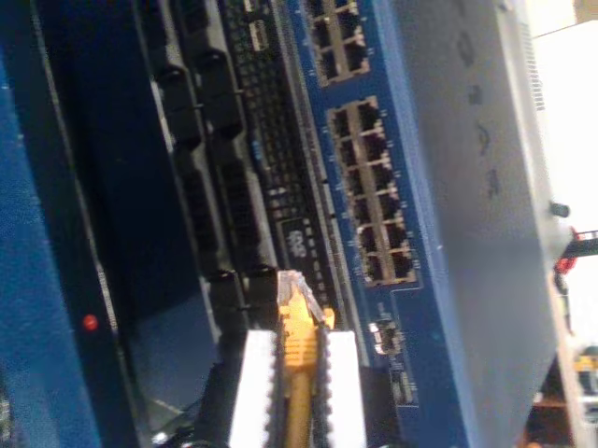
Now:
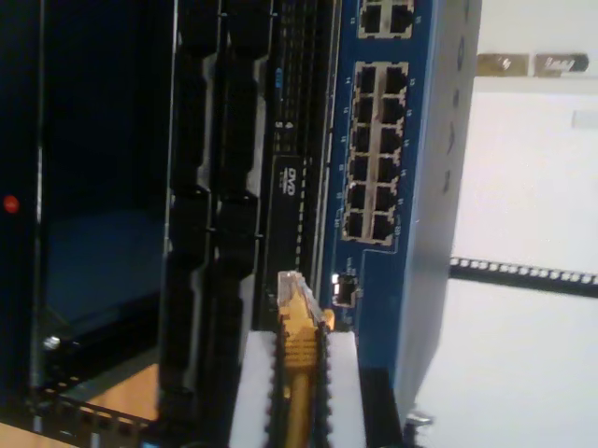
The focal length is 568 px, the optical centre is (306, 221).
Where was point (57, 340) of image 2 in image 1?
[164, 436]
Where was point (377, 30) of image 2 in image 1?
[336, 74]
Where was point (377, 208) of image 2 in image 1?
[390, 246]
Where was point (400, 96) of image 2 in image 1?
[377, 130]
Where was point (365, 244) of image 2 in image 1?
[391, 285]
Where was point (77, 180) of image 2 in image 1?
[145, 282]
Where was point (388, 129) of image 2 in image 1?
[375, 165]
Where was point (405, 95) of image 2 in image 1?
[383, 127]
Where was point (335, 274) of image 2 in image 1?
[372, 323]
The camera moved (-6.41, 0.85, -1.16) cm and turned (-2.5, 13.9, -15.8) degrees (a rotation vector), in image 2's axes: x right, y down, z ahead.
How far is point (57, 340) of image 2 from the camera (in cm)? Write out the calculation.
Same point in image 1: (164, 436)
Lens distortion: small
Without the rotation = (164, 436) rotated by (2.5, -13.9, 15.8) degrees = (-48, 359)
Disparity in x = -48 - 57 = -105 px
Pixels from centre = -48 - 306 = -354 px
Depth = (focal length × move right - pixels from centre × move ahead) / disparity = (568 × (-6.41) - (-354) × (-1.16)) / (-105) = (-3640.88 - 410.64) / (-105) = -4051.52 / (-105) = 38.6 cm
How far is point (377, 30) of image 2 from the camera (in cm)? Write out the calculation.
Same point in image 1: (336, 74)
Lens distortion: small
Without the rotation = (336, 74) rotated by (2.5, -13.9, 15.8) degrees = (242, 41)
Disparity in x = 242 - 377 = -135 px
Pixels from centre = 242 - 306 = -64 px
Depth = (focal length × move right - pixels from centre × move ahead) / disparity = (568 × (-6.41) - (-64) × (-1.16)) / (-135) = (-3640.88 - 74.24) / (-135) = -3715.12 / (-135) = 27.5 cm
